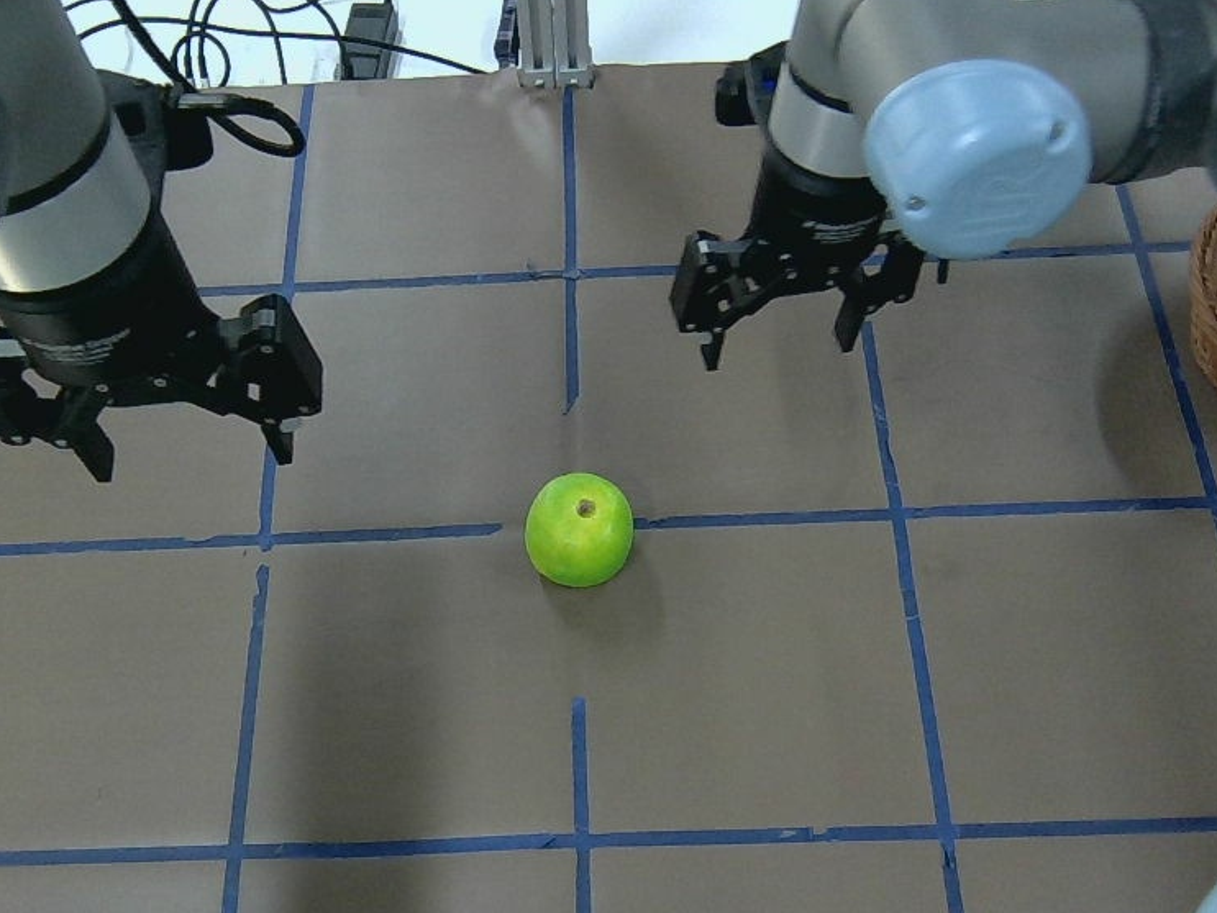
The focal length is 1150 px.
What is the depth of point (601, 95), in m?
1.055
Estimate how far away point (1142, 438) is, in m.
0.890
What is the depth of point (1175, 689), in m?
0.805
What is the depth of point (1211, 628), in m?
0.829
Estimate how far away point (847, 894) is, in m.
0.765
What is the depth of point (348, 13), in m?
1.220
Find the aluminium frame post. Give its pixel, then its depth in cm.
(551, 7), 98.7 cm
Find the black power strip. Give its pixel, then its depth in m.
(368, 20), 1.206 m
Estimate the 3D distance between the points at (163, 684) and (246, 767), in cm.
9.3
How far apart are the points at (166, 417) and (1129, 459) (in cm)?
76.5
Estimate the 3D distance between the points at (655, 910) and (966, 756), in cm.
24.2
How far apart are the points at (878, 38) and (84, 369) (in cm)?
34.8
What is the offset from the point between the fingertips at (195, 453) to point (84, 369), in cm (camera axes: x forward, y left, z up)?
-12.8, 0.5, 2.3
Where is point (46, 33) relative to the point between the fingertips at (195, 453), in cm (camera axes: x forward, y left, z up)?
-23.4, -2.6, 11.1
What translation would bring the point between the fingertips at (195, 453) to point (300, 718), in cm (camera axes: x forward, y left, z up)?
24.4, -0.1, -17.3
